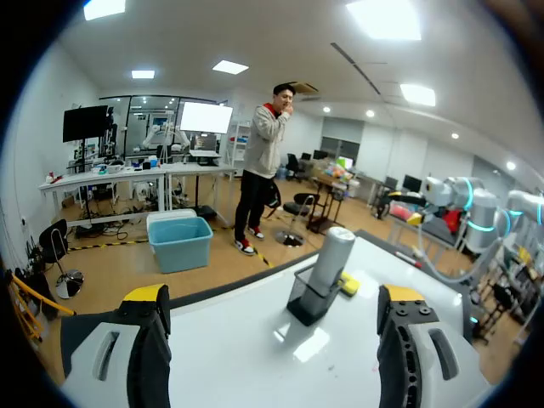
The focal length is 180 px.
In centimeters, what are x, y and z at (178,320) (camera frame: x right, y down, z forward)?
(-18.1, 20.5, 25.3)

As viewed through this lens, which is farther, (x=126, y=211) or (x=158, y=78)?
(x=158, y=78)

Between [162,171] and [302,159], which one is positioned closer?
[162,171]

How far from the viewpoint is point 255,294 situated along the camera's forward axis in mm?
366

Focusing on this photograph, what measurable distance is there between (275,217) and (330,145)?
3752 millimetres

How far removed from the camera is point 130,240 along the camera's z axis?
1.465m

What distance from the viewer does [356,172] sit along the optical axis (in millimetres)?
4697

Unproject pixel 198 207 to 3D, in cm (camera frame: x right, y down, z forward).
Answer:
(-110.2, -3.8, 239.2)

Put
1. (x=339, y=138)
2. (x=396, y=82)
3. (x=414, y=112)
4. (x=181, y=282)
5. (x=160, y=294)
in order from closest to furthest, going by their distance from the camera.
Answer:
(x=160, y=294) < (x=181, y=282) < (x=396, y=82) < (x=414, y=112) < (x=339, y=138)

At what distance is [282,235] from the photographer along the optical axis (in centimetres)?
224.7

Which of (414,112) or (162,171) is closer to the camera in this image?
(162,171)

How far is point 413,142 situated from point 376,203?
6.682 feet

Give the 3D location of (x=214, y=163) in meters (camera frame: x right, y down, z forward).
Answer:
(-0.739, -0.563, 2.025)

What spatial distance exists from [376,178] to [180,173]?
186.10 inches

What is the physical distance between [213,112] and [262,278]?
6.879 feet

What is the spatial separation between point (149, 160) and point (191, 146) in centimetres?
60.2

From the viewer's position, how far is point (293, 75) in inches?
112.20

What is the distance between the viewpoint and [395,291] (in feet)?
0.241

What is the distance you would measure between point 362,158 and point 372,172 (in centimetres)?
51.8

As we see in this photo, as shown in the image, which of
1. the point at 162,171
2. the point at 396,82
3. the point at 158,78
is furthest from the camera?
the point at 158,78

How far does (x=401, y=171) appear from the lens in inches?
151.72

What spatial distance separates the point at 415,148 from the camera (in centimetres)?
345.0

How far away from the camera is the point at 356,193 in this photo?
5.059 metres
